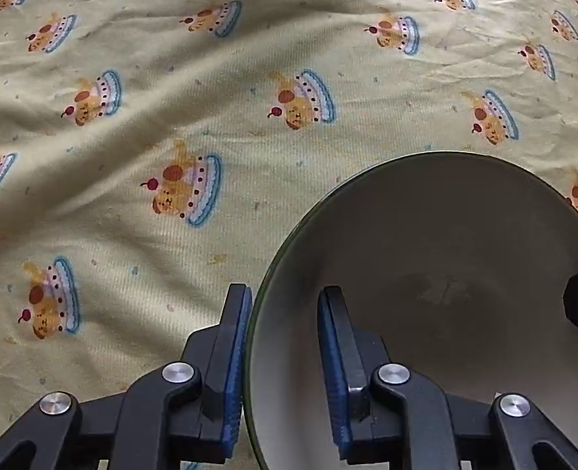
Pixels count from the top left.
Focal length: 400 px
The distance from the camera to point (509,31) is 0.245 metres.
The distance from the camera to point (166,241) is 0.180 metres.
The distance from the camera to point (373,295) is 0.129 metres.
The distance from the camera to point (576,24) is 0.265 metres.
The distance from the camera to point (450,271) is 0.131 metres.
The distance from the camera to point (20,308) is 0.165 metres.
